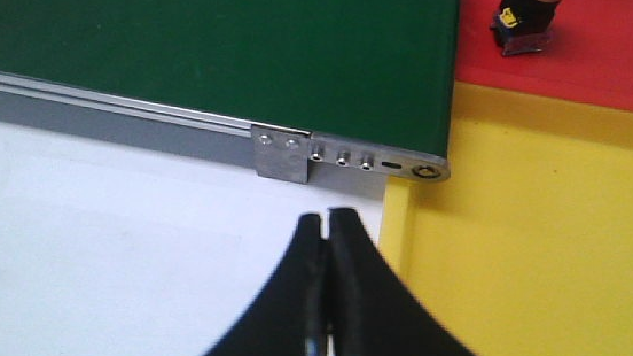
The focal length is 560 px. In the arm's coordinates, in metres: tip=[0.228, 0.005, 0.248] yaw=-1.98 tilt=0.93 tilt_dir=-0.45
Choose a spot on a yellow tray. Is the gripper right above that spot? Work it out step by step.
Yellow tray: at (546, 254)
Going straight down, the gripper lands: below the image
Gap right in the image ≈ 0.146 m
Gap up in the image ≈ 0.075 m
Image right, in the arm's axes = (cos(yaw), sin(yaw)) = (cos(-1.98), sin(-1.98)) = (-0.398, -0.917)
Image up, in the arm's axes = (-sin(yaw), cos(yaw)) = (0.917, -0.398)
Move = gap right · image right + gap up · image up = 0.146 · (-0.398, -0.917) + 0.075 · (0.917, -0.398) = (0.011, -0.164) m
Goal = tip + move = (0.228, 0.005) + (0.011, -0.164) = (0.239, -0.159) m
Length of the move = √(0.011² + (-0.164)²) = 0.164 m
Lined up (within 0.02 m)? 0.164 ≥ 0.02, so no
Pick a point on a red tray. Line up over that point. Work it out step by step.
Red tray: at (625, 10)
Going straight down, the gripper lands: below the image
Gap right in the image ≈ 0.250 m
Gap up in the image ≈ 0.271 m
Image right, in the arm's axes = (cos(yaw), sin(yaw)) = (cos(-1.98), sin(-1.98)) = (-0.398, -0.917)
Image up, in the arm's axes = (-sin(yaw), cos(yaw)) = (0.917, -0.398)
Move = gap right · image right + gap up · image up = 0.250 · (-0.398, -0.917) + 0.271 · (0.917, -0.398) = (0.149, -0.337) m
Goal = tip + move = (0.228, 0.005) + (0.149, -0.337) = (0.377, -0.332) m
Length of the move = √(0.149² + (-0.337)²) = 0.368 m
Lined up before the move (within 0.02 m)? 0.368 ≥ 0.02, so no
